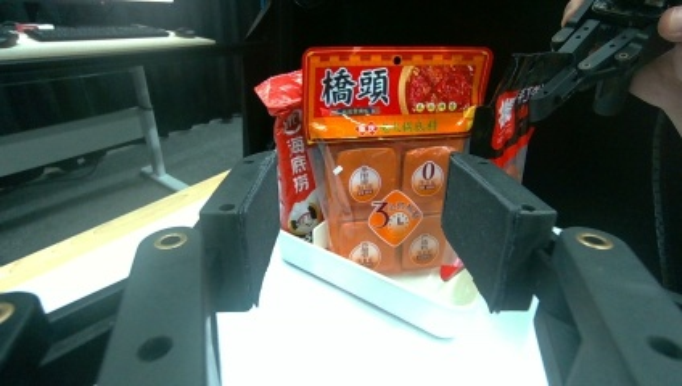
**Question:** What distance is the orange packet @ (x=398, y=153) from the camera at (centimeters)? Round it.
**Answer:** approximately 34 centimeters

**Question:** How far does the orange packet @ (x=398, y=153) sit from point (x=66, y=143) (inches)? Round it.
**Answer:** approximately 66 inches

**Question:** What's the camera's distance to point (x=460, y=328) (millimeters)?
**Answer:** approximately 305 millimeters

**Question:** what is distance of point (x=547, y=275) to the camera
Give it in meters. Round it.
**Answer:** approximately 0.07 meters

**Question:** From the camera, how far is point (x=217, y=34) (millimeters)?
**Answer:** approximately 2281 millimeters

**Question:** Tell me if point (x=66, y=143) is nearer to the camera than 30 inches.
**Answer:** no

